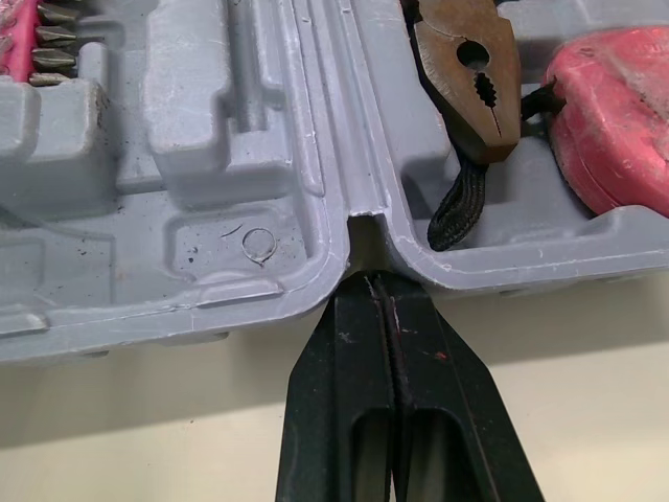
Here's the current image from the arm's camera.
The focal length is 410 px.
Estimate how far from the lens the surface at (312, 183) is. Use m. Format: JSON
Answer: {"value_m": 0.092}
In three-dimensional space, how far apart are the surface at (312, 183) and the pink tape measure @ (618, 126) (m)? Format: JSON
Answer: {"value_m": 0.077}
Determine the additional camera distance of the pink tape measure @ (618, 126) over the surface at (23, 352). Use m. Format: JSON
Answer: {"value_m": 0.027}
